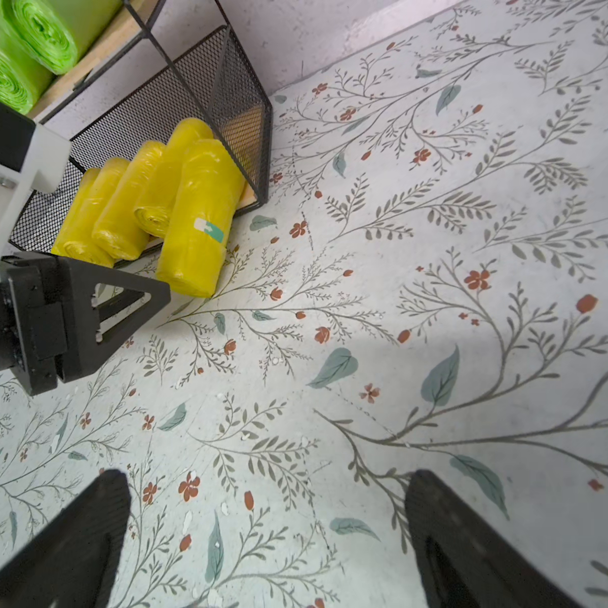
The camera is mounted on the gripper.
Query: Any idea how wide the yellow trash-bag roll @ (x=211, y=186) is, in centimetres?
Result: 5.3cm.
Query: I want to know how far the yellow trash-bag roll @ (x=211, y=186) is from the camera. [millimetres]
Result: 307mm.
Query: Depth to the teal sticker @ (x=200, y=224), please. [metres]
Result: 0.295m.
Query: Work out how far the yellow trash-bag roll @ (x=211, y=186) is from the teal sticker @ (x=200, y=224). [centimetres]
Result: 3.7cm.
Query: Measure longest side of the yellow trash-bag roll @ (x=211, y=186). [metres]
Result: 0.135m.
